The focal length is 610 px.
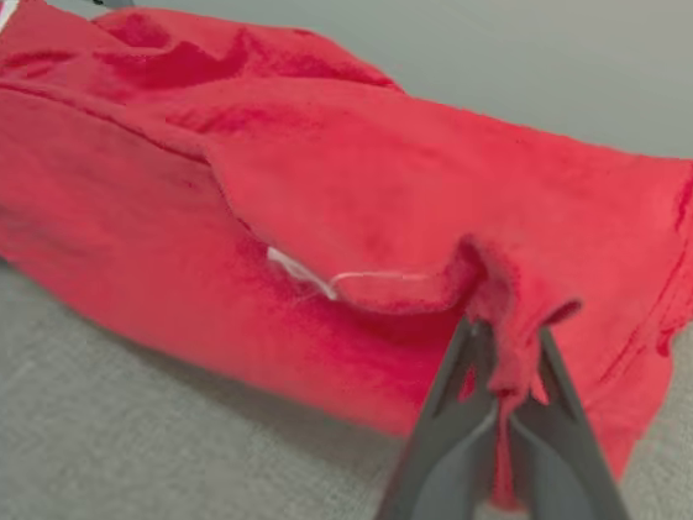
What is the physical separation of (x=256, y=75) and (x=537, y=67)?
250 mm

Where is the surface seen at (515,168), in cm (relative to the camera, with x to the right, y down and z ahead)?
(8.5, -4.6, 29.8)

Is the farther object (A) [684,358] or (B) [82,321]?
(B) [82,321]

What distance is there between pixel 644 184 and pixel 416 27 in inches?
13.10

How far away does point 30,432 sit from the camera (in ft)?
0.76

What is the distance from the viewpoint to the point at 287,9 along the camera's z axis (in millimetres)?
653

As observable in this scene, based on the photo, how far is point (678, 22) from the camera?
0.39 metres

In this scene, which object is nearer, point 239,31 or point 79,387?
point 79,387

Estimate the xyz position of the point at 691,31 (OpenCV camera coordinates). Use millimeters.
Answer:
(238, -162, 387)

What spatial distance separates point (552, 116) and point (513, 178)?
10.08 inches

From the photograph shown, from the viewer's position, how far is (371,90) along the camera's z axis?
350 millimetres

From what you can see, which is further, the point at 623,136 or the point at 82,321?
the point at 623,136

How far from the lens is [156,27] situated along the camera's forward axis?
368mm

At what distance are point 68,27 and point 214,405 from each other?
0.26m

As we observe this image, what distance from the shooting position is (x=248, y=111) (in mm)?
322

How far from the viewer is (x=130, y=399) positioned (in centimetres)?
23.6

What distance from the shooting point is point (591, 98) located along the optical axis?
0.48m
